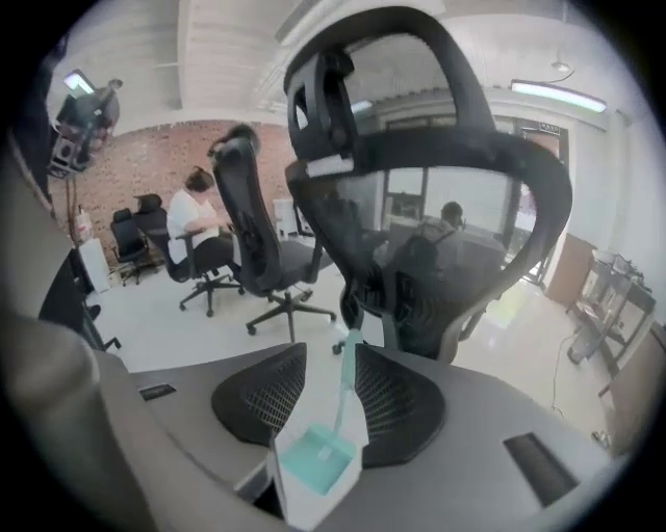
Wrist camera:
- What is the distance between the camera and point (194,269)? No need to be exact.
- About 150 centimetres.
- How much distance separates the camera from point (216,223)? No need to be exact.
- About 160 centimetres.
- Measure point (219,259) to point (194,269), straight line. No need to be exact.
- About 33 centimetres.
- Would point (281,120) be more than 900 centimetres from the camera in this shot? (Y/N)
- N.
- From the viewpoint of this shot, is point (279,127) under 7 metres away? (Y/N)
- Y.
